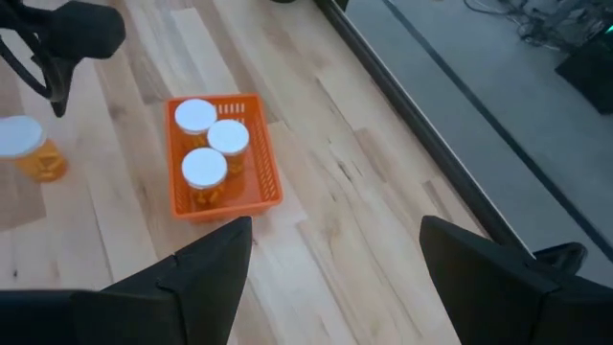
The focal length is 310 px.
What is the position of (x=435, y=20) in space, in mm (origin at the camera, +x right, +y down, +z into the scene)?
(948, -1137, 2285)

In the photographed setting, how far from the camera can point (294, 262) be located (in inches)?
14.24

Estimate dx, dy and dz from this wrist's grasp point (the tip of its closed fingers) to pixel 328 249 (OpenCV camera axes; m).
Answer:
(0.014, 0.073, 0.268)

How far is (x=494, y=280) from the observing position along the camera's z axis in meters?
0.069

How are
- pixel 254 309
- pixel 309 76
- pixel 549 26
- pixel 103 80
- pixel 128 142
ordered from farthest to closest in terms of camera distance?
pixel 549 26 → pixel 309 76 → pixel 103 80 → pixel 128 142 → pixel 254 309

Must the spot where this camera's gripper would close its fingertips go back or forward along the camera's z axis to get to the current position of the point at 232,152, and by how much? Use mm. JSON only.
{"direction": "forward", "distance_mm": 228}

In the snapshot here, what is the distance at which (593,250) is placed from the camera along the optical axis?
1557 millimetres

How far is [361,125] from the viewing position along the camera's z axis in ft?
1.585

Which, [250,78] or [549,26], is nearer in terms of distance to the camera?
[250,78]

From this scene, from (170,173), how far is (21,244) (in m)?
0.165

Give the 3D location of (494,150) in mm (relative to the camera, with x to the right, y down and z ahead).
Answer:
(1068, -132, 1760)

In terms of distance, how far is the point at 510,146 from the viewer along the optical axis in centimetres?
180.7

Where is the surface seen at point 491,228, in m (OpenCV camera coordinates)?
(0.260, 0.077, 0.434)

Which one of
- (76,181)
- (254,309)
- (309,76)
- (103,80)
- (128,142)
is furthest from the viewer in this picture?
(309,76)

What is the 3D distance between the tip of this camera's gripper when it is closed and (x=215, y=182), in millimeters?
232

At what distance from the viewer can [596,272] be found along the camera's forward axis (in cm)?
149.4

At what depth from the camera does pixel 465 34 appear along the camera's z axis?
7.480 feet

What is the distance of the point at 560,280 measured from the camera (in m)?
0.061

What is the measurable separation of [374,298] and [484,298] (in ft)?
1.025

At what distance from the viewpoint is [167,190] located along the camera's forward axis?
370 millimetres

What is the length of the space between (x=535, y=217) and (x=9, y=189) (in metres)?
1.963

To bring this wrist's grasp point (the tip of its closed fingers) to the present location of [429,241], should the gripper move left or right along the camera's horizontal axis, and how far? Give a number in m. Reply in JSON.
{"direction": "right", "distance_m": 0.029}

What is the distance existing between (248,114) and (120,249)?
0.217m

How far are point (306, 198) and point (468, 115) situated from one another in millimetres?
1793

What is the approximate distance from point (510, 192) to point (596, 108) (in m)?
1.229

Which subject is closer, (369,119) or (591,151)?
(369,119)
